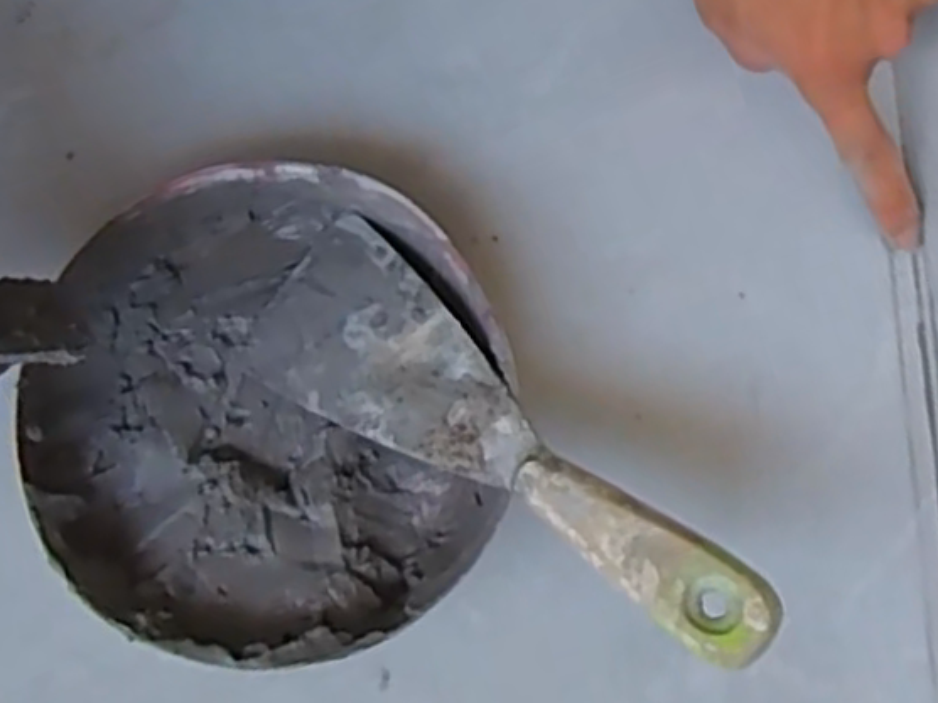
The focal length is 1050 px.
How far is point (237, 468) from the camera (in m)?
0.361
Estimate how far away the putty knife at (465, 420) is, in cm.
35.5
